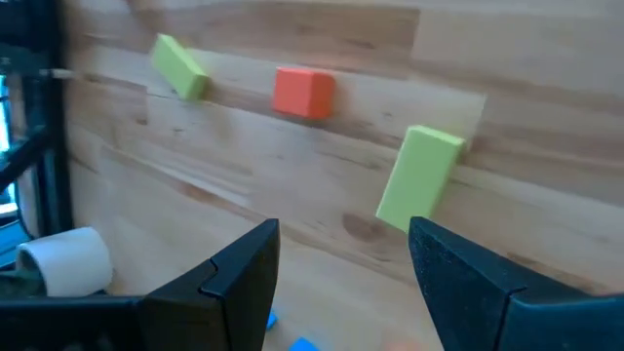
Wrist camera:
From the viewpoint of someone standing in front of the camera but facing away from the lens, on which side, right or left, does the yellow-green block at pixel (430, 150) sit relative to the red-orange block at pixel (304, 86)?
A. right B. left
A
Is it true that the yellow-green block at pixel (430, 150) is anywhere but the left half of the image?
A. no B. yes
B
